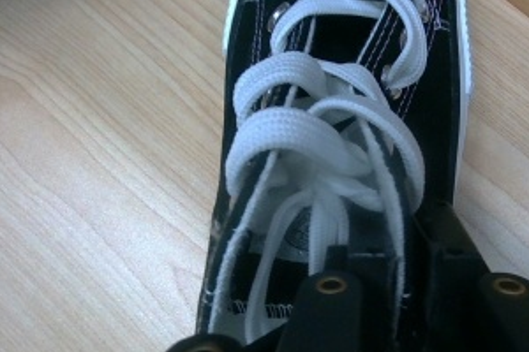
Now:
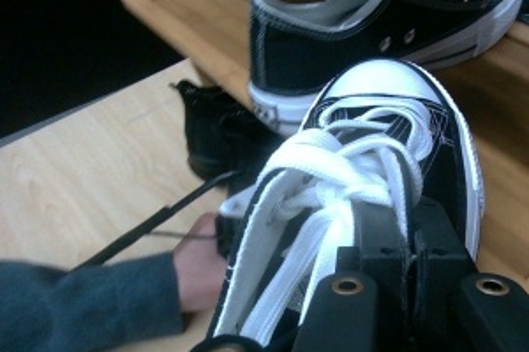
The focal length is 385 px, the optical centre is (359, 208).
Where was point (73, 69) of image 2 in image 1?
out of view
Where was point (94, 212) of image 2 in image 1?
out of view
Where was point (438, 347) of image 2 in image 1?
on the gripper
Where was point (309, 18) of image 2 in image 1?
out of view
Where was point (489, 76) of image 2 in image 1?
out of view
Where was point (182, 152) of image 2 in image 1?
out of view
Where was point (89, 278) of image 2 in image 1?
out of view
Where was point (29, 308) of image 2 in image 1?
out of view
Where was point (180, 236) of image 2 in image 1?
out of view
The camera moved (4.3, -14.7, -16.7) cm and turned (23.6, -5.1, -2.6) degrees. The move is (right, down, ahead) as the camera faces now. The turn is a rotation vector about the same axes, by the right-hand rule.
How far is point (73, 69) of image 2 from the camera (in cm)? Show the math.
In image 1: out of view, so can't triangulate
Depth ≈ 73.4 cm
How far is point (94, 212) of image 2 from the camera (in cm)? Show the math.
In image 1: out of view, so can't triangulate
Depth ≈ 46.3 cm
